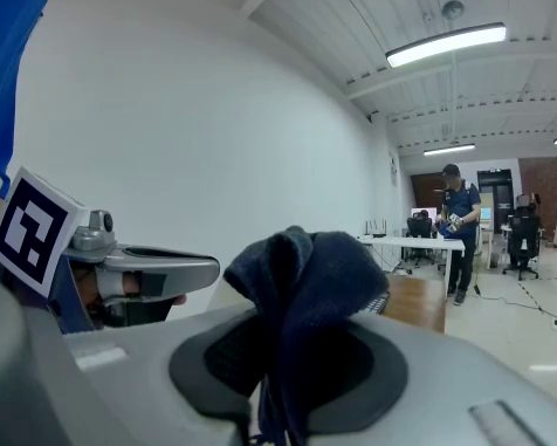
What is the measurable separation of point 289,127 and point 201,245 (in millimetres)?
1087

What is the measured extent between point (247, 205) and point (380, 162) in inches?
96.05

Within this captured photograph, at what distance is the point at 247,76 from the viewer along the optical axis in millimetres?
1018

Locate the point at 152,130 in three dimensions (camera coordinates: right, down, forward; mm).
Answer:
(-624, -439, 706)

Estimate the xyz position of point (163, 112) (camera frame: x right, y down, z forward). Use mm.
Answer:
(-599, -546, 725)

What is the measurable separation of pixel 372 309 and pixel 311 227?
1030mm

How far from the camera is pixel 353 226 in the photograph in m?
2.02

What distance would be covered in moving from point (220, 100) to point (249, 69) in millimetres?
409

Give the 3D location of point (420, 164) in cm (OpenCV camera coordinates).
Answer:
(391.9, -159.3, 383.1)

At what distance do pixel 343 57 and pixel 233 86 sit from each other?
1.51 metres

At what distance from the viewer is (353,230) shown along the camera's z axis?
2020 mm

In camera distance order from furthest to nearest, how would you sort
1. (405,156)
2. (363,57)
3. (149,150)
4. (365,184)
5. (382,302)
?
(405,156) > (365,184) > (363,57) > (149,150) > (382,302)

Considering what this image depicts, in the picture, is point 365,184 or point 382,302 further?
point 365,184

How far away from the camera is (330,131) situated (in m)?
1.68

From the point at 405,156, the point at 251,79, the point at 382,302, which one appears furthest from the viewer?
the point at 405,156

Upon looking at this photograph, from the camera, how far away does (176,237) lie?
0.82m

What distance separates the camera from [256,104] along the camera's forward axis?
108.7 centimetres

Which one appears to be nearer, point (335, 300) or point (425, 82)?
point (335, 300)

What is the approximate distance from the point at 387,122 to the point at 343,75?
142.1cm

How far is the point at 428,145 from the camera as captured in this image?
3230mm

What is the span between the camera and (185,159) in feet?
2.72

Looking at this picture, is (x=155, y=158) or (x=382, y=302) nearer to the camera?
(x=382, y=302)

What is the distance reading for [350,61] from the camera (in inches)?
58.60
